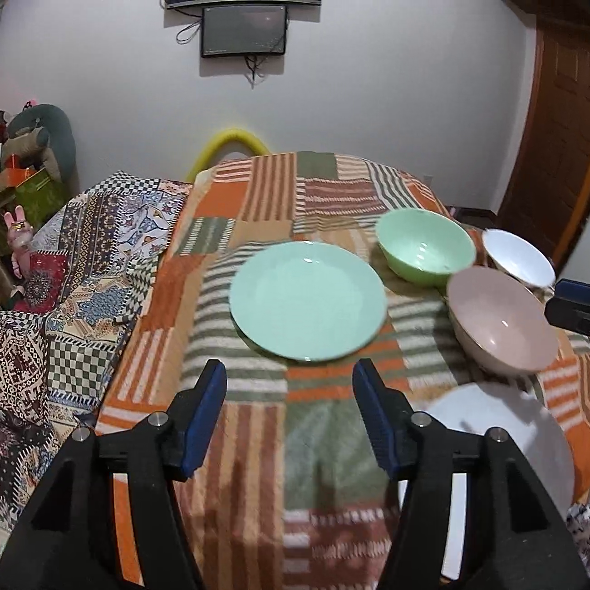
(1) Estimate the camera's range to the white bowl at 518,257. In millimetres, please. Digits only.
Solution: 368
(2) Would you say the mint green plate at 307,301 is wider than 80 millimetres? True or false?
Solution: true
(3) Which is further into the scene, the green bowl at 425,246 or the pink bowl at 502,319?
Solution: green bowl
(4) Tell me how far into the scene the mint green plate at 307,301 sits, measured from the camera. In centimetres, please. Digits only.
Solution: 33.7
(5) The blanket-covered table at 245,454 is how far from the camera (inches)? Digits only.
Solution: 8.3
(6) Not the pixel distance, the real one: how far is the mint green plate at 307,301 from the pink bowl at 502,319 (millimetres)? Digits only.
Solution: 255
